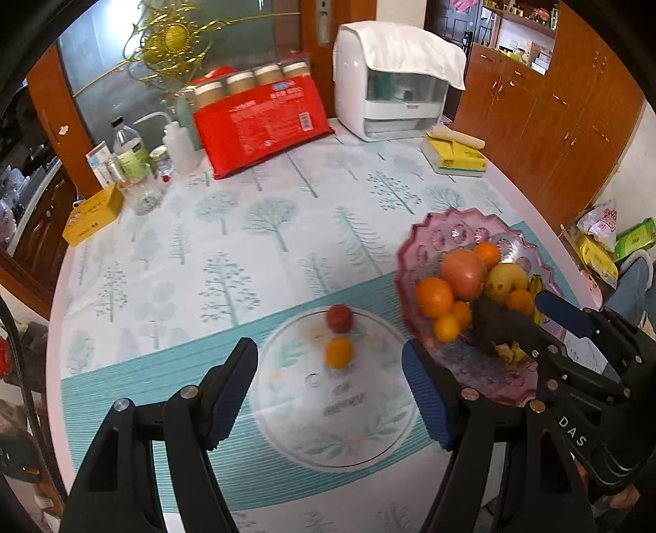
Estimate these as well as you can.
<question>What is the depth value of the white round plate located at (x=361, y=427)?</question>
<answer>around 25.0 cm</answer>
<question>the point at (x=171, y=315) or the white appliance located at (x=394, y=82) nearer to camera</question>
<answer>the point at (x=171, y=315)</answer>
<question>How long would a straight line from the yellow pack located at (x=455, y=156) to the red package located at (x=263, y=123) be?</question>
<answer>around 40.4 cm</answer>
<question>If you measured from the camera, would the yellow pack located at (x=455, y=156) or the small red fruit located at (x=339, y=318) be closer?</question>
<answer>the small red fruit</answer>
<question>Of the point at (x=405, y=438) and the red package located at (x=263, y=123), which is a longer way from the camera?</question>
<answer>the red package located at (x=263, y=123)</answer>
